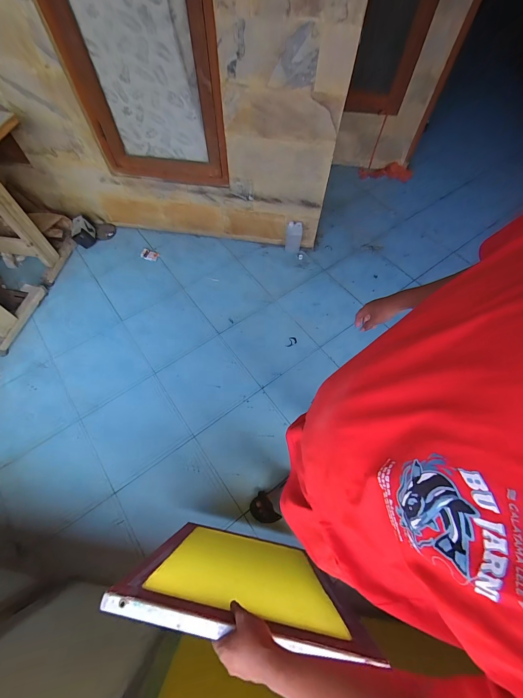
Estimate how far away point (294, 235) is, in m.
1.80
